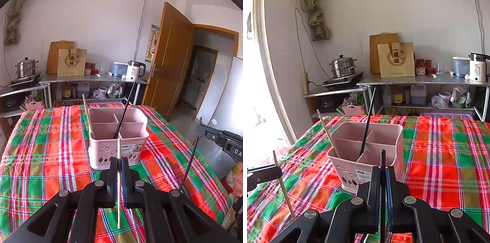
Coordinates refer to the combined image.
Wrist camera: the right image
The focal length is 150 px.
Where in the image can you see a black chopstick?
(382, 213)

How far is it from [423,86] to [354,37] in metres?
0.93

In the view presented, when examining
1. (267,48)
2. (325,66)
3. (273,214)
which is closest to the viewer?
(273,214)

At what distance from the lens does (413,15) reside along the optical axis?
1.19 m

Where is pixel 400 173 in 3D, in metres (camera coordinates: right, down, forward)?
(0.071, 0.115, 0.315)

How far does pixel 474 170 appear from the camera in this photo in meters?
0.30

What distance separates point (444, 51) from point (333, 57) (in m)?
1.26

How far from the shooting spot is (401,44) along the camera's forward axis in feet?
3.76

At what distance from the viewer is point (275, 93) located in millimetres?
1236

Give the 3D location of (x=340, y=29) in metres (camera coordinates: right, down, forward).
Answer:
(-0.346, -1.084, 1.499)

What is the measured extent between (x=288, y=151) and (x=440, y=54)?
1.51 metres

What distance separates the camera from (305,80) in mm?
1439

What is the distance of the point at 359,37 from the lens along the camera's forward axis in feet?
4.90

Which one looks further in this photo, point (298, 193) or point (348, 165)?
point (298, 193)

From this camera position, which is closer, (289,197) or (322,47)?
(289,197)

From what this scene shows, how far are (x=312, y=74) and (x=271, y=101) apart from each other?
1.849 ft

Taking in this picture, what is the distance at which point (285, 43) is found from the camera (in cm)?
117.2

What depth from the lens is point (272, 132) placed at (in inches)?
96.68
